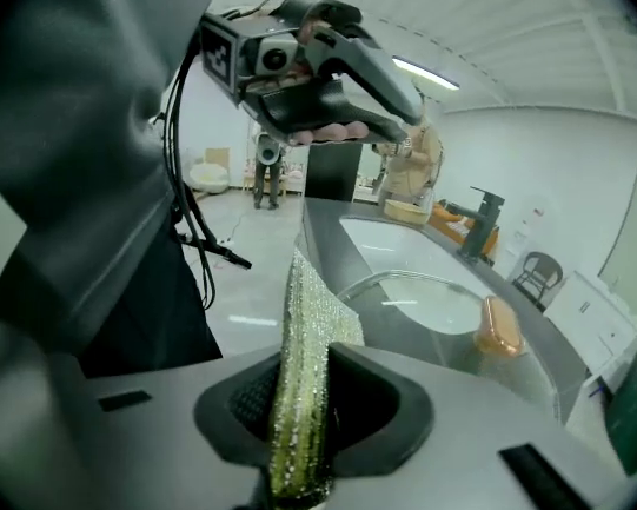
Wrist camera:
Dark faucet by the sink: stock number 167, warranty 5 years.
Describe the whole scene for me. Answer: A glittery yellow-green scrubbing pad is held up close to the camera, beside a grey counter with a white sink, a dark faucet and a clear glass piece with an amber-coloured knob. At the top, a hand grips a dark device with a camera on it. The room behind is white, with a dark chair, white cabinets and other people in the background.
Please determine how far apart the spot at pixel 379,252 and the lid at 435,309 are. Report lengths in metres. Tell me briefly. Answer: Around 0.36 m.
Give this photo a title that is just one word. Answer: Scrubbing
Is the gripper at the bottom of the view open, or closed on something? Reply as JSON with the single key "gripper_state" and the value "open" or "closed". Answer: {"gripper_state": "closed"}
What is the distance between the spot at pixel 284,186 and the sponge at 299,396, measured point to point in metres? Tell me briefly. Answer: Best guess: 3.86 m.
How far is the sponge at 299,396 from me, looking through this camera in metres? Tell me briefly. Answer: Maybe 0.06 m.
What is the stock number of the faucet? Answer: Stock number 167
